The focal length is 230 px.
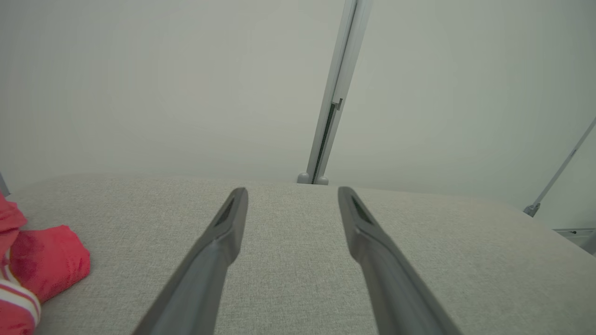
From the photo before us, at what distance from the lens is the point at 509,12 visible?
2.006ft

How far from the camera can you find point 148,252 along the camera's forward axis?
0.820 feet

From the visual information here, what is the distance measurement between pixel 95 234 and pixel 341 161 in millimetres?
670

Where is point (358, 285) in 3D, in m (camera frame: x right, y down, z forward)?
(0.070, 0.123, 0.258)

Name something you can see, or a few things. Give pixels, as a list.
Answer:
- garment [42,265]

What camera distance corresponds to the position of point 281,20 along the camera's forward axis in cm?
57.5

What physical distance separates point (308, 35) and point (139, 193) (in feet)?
1.804

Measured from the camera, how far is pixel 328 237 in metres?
0.323

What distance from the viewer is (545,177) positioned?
950 millimetres

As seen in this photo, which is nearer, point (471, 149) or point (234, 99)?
point (234, 99)

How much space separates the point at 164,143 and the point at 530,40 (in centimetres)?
117.0

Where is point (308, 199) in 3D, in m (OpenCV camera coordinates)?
(0.020, 0.039, 0.415)

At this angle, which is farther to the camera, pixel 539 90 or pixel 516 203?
pixel 516 203

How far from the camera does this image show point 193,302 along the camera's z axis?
2.41 inches

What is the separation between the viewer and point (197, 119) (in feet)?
2.183

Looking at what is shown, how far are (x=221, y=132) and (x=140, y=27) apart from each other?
319 mm

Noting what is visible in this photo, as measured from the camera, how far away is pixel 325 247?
0.304m

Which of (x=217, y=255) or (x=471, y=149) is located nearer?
(x=217, y=255)
